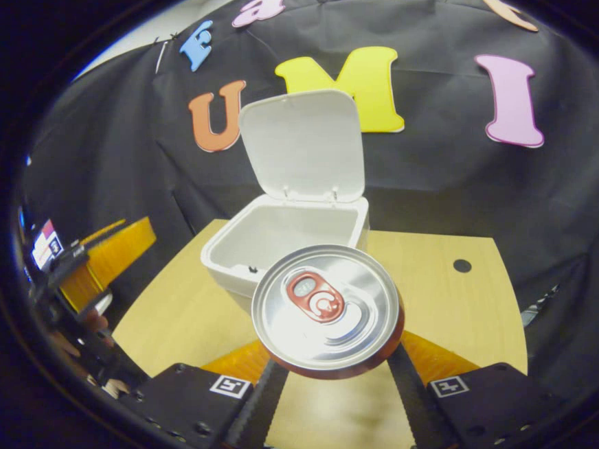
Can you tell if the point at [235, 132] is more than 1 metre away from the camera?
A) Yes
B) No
B
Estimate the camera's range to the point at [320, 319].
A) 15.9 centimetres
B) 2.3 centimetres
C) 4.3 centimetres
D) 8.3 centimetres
D
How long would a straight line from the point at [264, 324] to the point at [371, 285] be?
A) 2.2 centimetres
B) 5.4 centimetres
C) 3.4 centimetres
B
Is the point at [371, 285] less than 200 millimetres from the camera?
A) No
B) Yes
B
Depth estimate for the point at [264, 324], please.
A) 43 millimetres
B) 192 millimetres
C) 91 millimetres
C
